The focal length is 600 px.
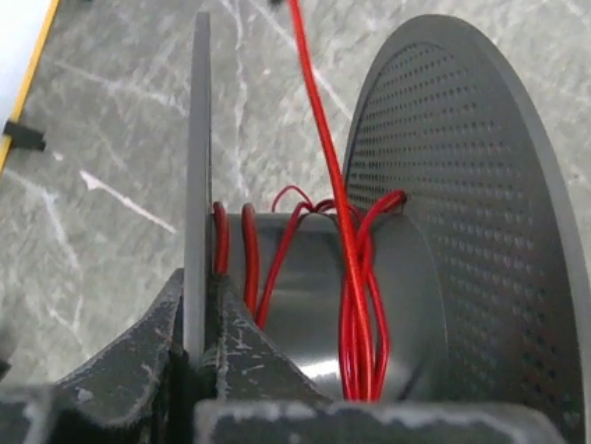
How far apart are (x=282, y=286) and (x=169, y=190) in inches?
14.00

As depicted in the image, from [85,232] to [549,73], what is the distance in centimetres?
42.4

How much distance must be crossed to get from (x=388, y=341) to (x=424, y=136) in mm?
61

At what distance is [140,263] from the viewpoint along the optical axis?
0.484 metres

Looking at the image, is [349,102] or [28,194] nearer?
[28,194]

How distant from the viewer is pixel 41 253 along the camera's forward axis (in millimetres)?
479

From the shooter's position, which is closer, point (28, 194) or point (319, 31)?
point (28, 194)

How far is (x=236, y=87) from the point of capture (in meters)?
0.523

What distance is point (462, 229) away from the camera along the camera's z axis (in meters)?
0.155

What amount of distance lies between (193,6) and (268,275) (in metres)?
0.438

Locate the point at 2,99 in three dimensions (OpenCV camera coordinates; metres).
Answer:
(-0.239, -0.099, 0.464)

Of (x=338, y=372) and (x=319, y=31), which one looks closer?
(x=338, y=372)

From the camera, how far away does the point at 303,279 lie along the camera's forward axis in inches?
6.40

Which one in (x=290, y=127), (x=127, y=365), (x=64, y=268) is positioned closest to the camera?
(x=127, y=365)

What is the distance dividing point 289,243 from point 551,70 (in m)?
0.462

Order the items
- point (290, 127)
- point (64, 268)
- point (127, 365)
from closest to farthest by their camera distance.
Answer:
point (127, 365) → point (64, 268) → point (290, 127)

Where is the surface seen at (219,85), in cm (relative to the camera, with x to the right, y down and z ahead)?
(-6.7, -11.9, 52.2)

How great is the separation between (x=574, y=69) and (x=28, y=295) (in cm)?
50.6

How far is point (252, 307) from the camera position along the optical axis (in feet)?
0.501

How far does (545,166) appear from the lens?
122 mm

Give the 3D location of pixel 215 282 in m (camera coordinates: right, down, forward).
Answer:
(-0.017, 0.013, 0.128)

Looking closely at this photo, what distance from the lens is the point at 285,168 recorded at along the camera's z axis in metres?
0.511

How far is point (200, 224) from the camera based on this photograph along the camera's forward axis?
0.354 feet
